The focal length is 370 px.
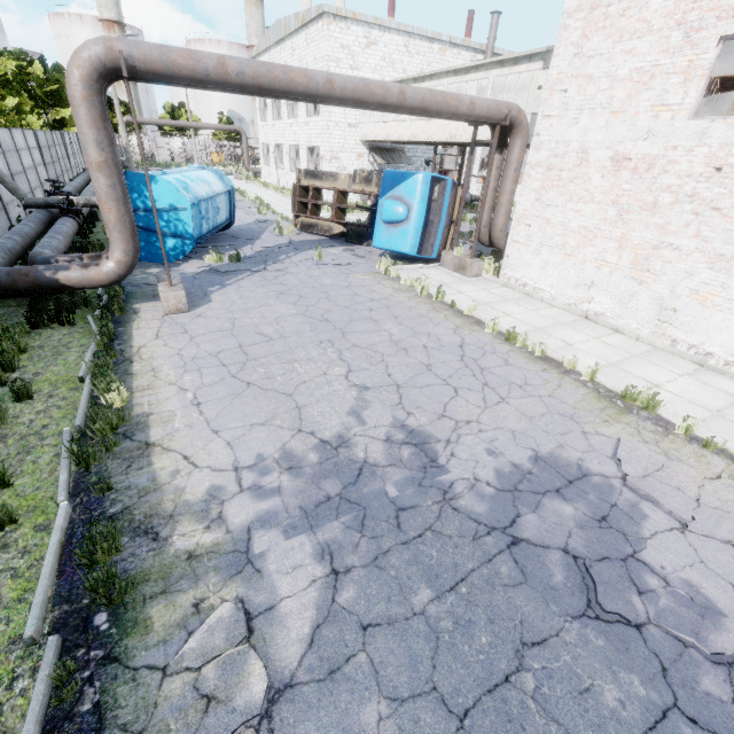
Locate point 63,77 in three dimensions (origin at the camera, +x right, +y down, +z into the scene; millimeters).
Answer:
(-30815, -29417, 37281)

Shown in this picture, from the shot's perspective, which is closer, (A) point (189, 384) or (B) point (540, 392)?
(A) point (189, 384)

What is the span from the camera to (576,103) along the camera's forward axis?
9.90 m

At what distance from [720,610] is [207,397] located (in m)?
7.15

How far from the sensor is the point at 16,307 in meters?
9.02

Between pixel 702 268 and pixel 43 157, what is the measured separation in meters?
33.9

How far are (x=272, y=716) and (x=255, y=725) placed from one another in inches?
5.1

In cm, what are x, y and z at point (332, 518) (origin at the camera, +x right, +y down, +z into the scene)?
(-42, 182, 440)

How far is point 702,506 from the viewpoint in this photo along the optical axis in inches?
193

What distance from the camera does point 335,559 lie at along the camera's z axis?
3.98 m

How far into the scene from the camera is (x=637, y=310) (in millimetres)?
9594

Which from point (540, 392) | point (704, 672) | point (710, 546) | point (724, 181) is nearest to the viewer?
point (704, 672)

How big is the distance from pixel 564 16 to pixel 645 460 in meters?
11.5

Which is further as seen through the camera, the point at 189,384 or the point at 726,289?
the point at 726,289

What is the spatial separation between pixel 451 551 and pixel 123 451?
457 centimetres

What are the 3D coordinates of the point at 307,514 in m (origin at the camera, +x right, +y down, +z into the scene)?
(-0.71, 1.78, 4.44)

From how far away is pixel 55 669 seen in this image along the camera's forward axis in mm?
2996

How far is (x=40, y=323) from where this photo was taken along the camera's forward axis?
804 cm

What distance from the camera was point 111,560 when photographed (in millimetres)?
3625

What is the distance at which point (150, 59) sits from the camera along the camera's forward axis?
702 cm

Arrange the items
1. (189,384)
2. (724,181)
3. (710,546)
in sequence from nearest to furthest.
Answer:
(710,546), (189,384), (724,181)

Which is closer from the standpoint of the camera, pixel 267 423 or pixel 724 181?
pixel 267 423

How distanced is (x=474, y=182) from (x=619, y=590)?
36.4m
